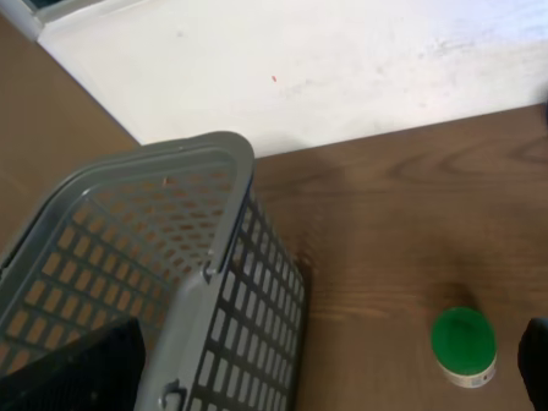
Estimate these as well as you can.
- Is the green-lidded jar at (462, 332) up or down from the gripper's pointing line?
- down
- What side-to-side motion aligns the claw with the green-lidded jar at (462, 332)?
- right 14.2 centimeters
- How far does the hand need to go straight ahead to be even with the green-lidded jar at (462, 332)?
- approximately 24.2 centimeters
